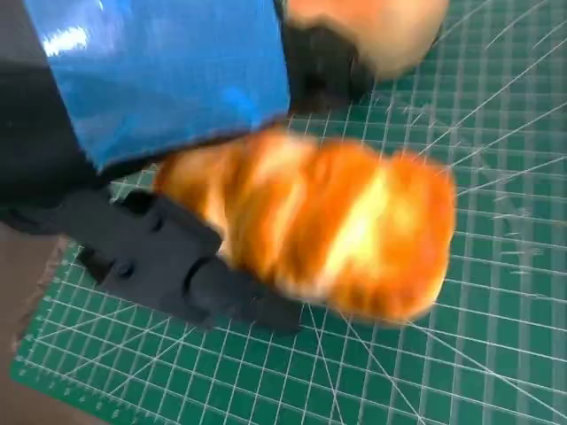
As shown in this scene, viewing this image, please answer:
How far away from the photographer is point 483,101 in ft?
0.675

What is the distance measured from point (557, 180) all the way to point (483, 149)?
4.0 centimetres

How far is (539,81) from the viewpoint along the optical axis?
0.199m

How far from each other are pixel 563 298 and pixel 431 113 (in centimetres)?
12.2

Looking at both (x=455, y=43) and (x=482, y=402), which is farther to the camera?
(x=455, y=43)

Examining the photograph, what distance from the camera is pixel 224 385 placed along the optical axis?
0.662 ft

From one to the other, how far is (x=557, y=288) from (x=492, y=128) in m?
0.093

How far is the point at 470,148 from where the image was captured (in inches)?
7.93

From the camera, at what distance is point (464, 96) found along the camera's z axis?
0.687ft

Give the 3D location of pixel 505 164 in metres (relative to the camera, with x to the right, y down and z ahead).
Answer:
(0.125, -0.028, 0.193)

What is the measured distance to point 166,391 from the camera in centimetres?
20.7

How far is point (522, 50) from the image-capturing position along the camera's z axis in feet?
0.677

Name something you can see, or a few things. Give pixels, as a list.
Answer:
- elongated bread (328, 226)

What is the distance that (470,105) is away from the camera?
0.680ft

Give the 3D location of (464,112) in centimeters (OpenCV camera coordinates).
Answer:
(11.0, -6.2, 20.8)

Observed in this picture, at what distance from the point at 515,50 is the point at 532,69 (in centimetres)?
1.7
